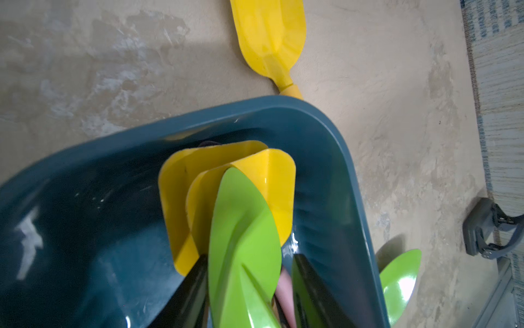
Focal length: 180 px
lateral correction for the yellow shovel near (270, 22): Right
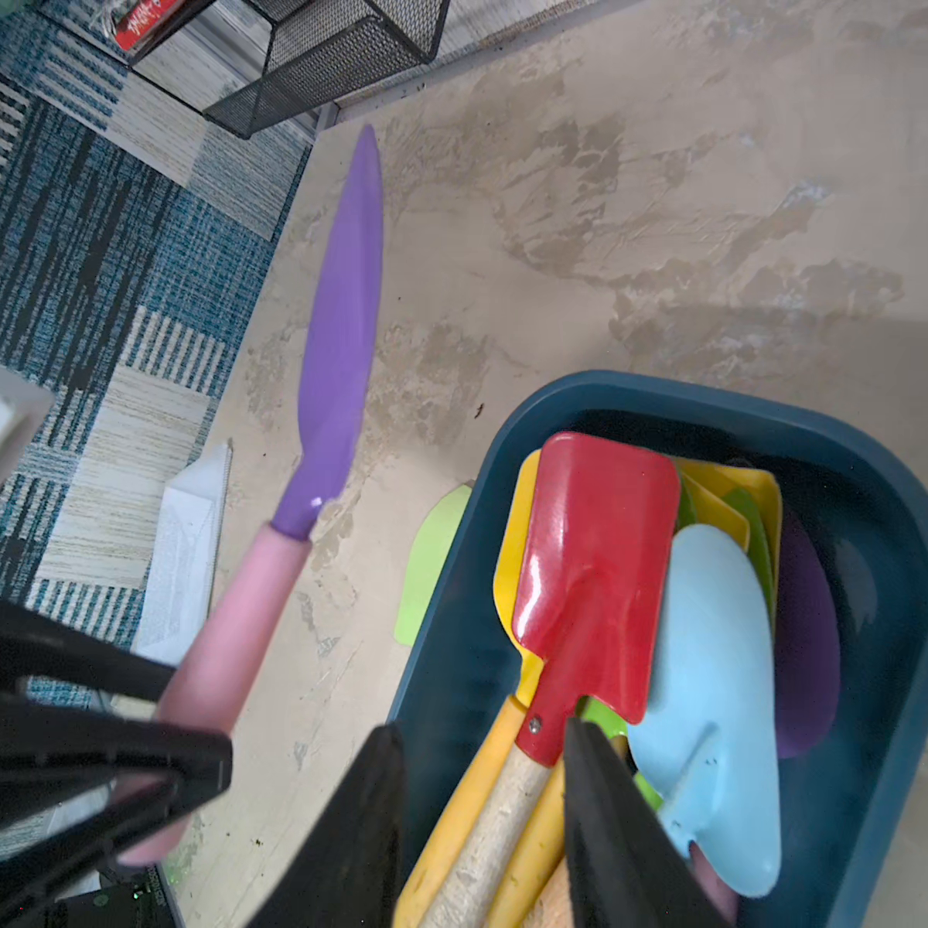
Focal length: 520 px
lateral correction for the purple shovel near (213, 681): Left
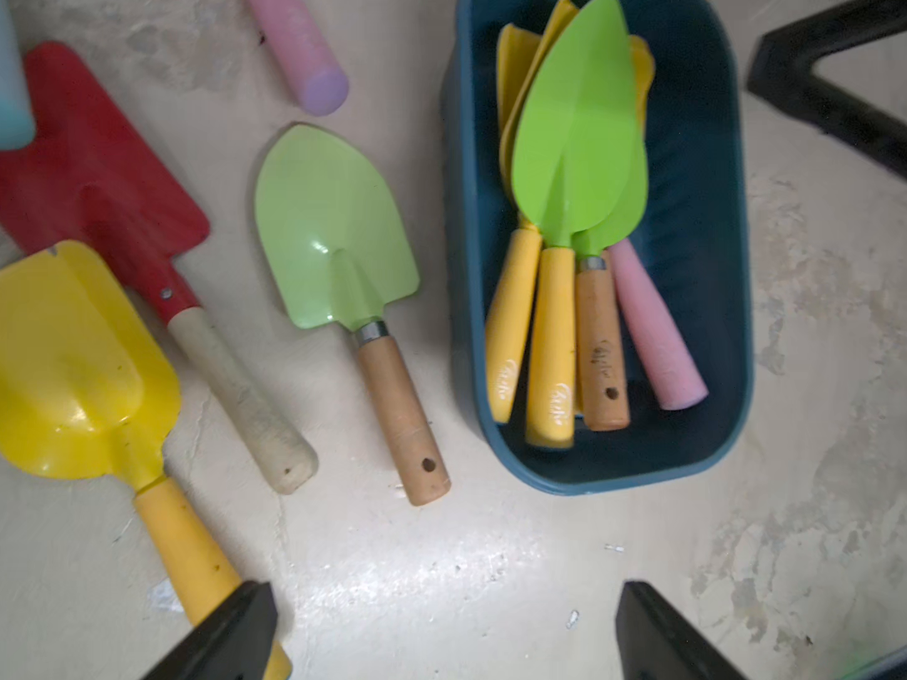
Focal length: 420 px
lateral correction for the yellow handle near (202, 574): Left
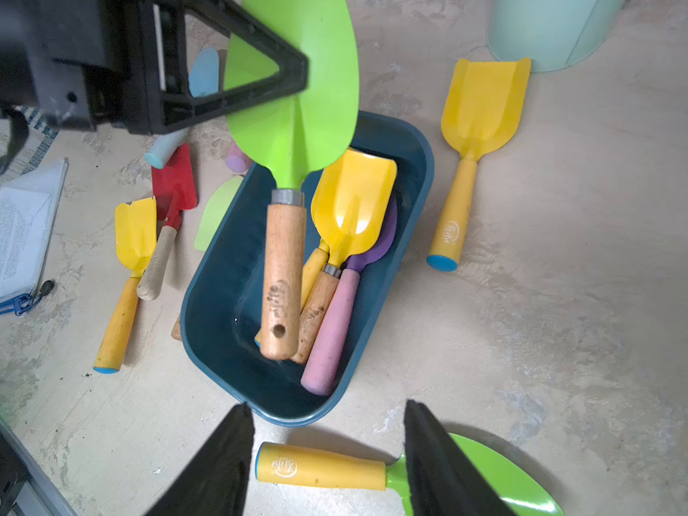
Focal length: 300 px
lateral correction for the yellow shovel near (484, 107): Right
